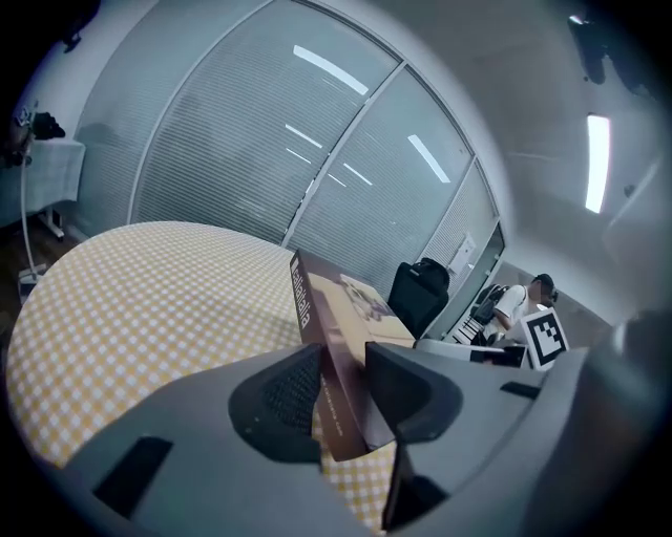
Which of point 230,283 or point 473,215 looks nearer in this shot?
point 230,283

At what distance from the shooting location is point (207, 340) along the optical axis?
18.5cm

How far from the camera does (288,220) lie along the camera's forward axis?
920 millimetres

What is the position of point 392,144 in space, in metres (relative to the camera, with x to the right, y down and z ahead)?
(0.360, -0.849, 0.884)

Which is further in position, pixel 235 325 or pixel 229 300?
pixel 229 300

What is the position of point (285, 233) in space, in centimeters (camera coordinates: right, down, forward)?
(-33.7, -22.0, 94.5)

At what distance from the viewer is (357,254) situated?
1169 millimetres

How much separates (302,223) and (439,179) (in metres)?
1.18

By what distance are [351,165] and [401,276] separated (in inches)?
32.70

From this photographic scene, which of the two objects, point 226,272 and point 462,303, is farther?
point 462,303

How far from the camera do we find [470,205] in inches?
52.43

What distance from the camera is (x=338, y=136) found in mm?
784

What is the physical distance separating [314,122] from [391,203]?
0.73 m

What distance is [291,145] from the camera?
0.73 metres

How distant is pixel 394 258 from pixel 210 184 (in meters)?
1.39

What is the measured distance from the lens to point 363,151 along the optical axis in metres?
0.86

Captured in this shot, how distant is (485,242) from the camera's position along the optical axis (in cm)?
169.3
